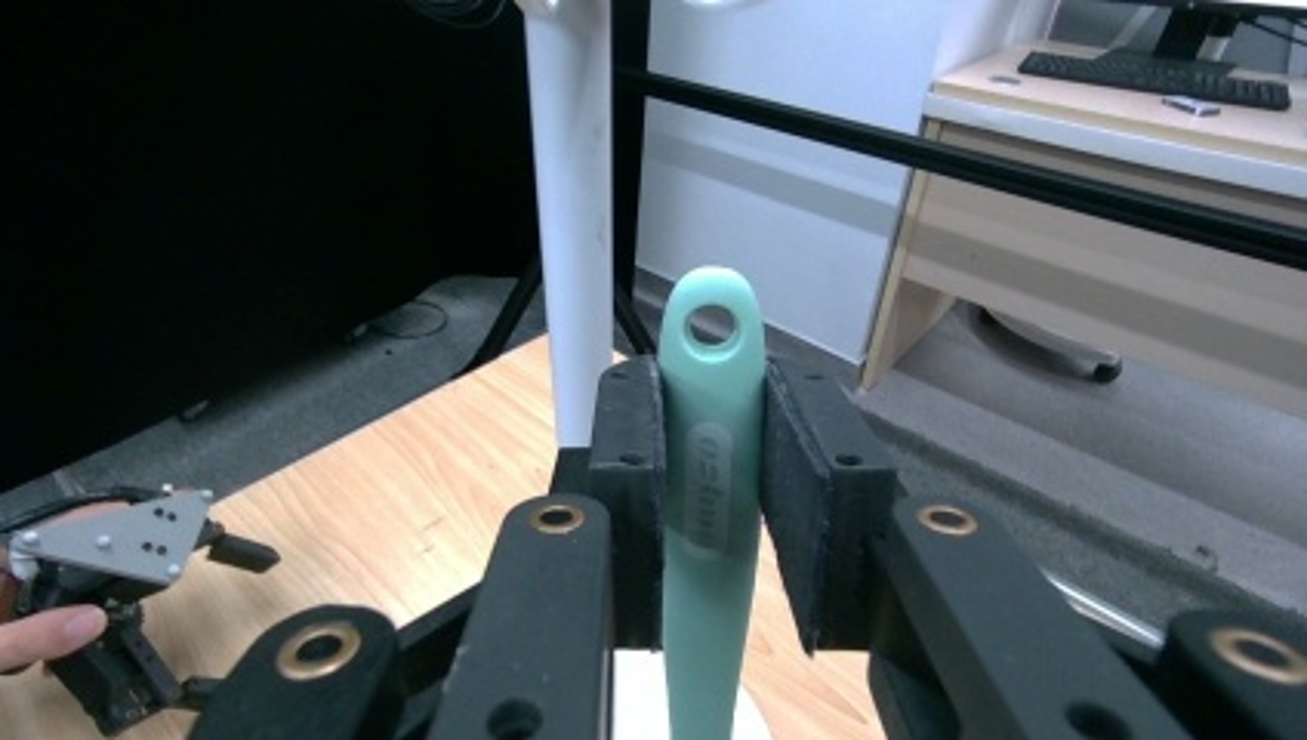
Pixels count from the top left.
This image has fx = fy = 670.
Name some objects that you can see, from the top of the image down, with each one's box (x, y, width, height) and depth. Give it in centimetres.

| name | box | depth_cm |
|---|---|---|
| white metal pole | [518, 0, 95, 447] | 14.3 |
| wooden desk | [863, 46, 444, 367] | 111.4 |
| black keyboard | [1017, 52, 275, 59] | 118.6 |
| wooden desk | [0, 339, 885, 401] | 54.6 |

